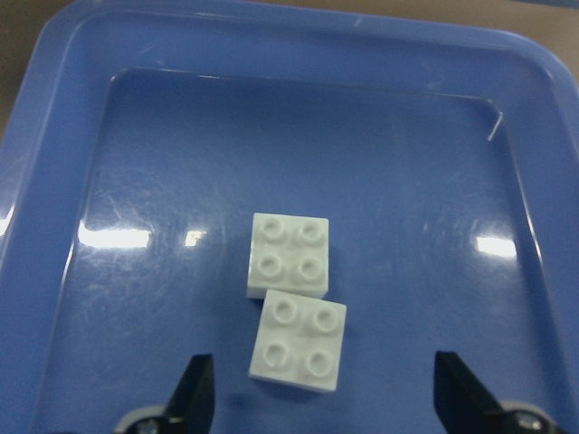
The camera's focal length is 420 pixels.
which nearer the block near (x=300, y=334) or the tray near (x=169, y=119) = The block.
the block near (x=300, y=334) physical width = 3 centimetres.
